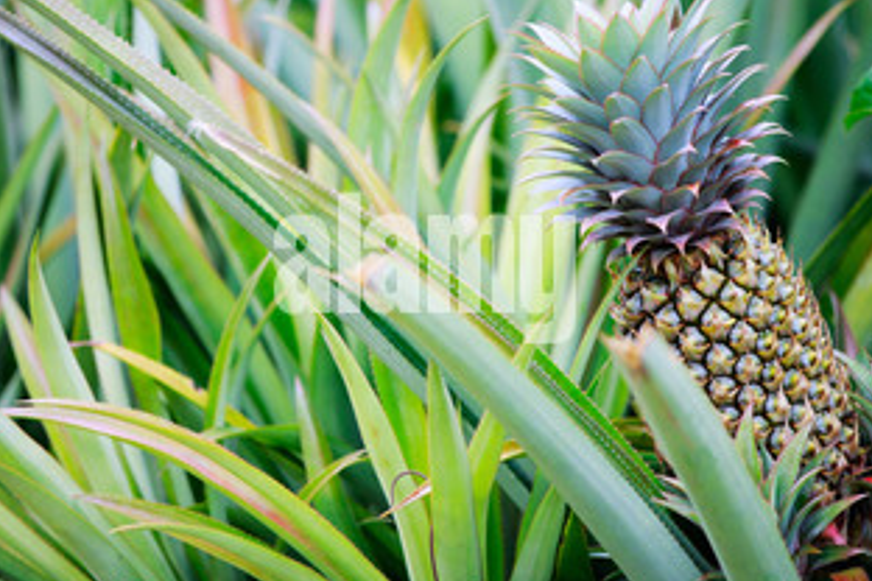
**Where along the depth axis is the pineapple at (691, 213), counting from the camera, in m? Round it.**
0.70

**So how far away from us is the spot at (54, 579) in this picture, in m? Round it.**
0.81

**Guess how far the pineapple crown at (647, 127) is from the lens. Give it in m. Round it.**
0.71

